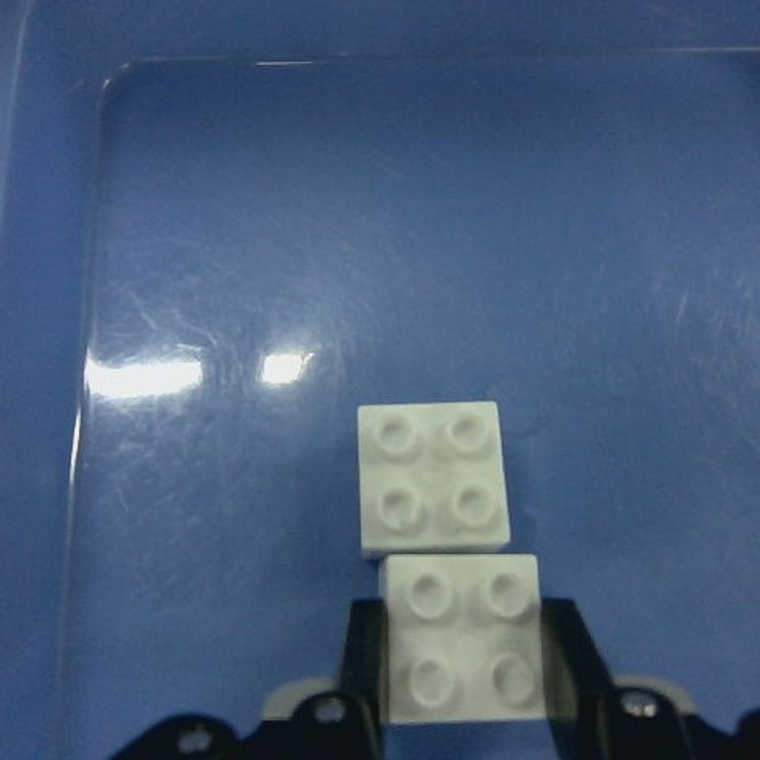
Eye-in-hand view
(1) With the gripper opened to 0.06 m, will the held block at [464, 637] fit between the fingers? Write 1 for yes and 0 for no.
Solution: 1
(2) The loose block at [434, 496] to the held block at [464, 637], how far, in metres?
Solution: about 0.029 m
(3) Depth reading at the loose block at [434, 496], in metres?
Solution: about 0.158 m
